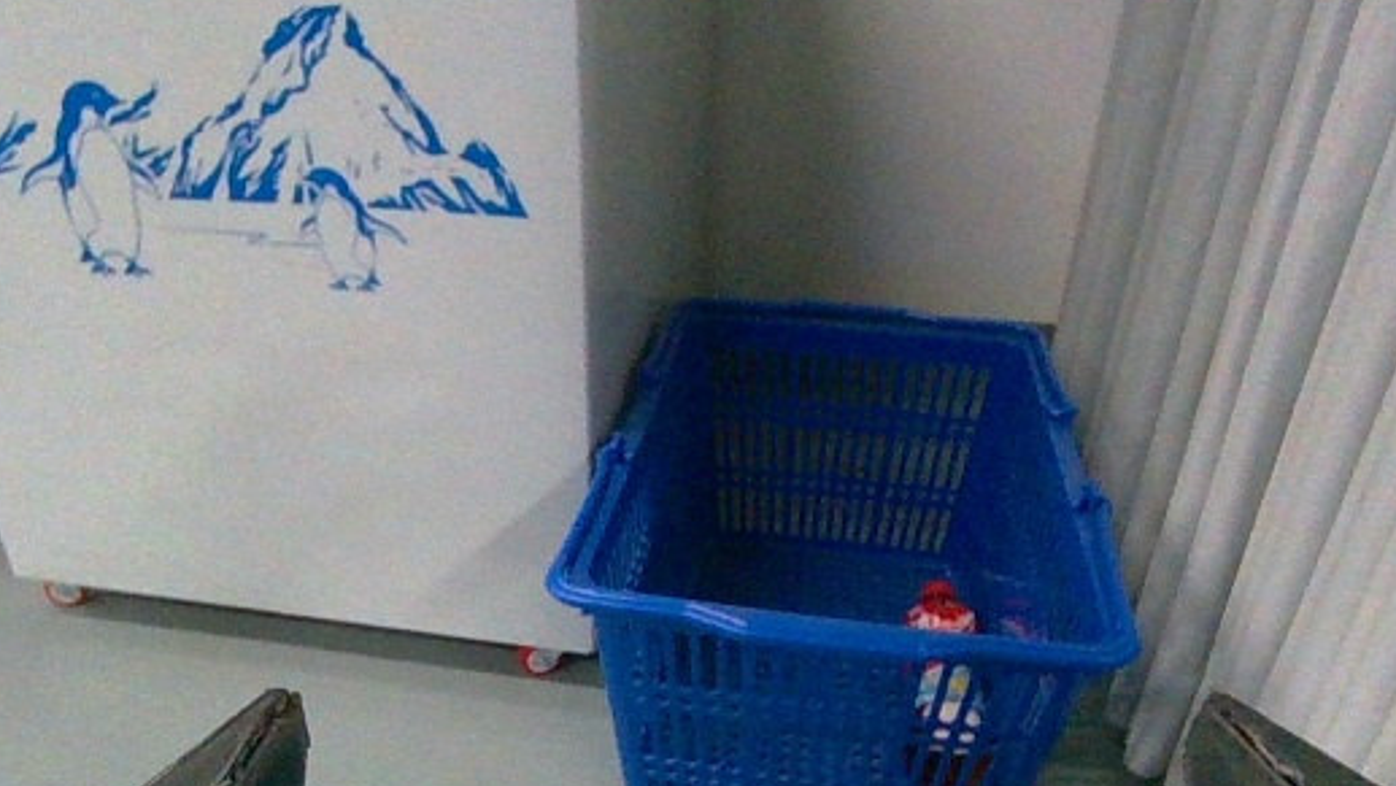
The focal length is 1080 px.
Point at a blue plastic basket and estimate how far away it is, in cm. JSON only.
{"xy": [838, 763], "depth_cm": 71.2}
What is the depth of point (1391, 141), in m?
0.523
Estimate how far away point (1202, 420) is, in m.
0.728
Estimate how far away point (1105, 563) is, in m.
0.638
